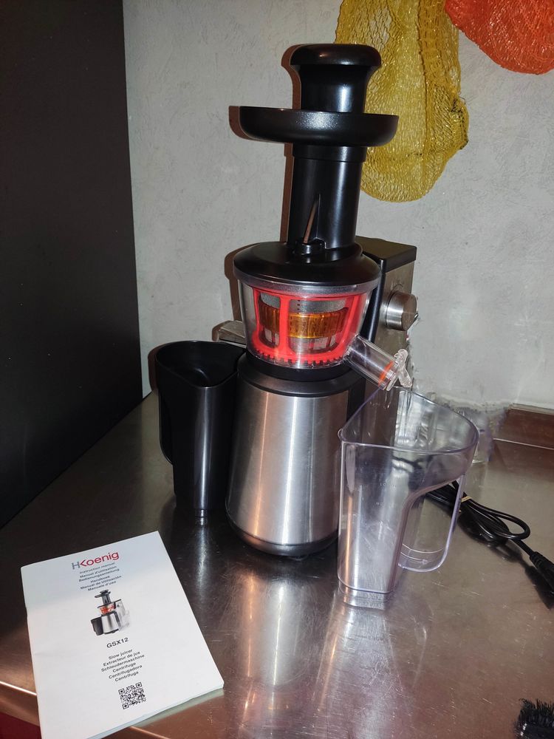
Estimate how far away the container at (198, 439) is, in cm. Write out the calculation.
Edges: (217, 342), (196, 515)
Real size ≈ 22.7 cm
Size in pixels = √((217 − 196)² + (515 − 342)²) = 174 px
Focal length ≈ 530 px
Distance from the camera = focal length × real size ÷ size in pixels = 530 × 22.7 ÷ 174 = 69.1 cm
